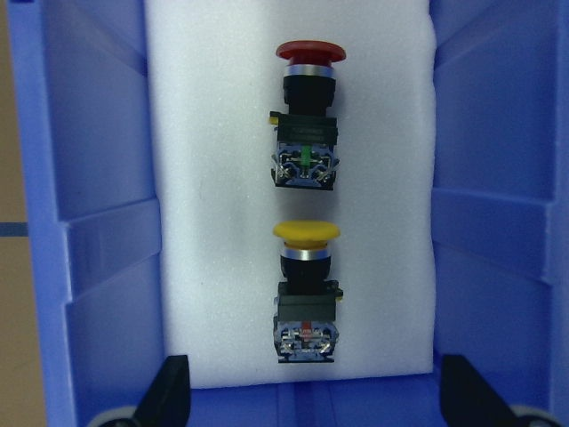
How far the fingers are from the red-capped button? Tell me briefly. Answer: The red-capped button sits 15.1 cm from the gripper's fingertips.
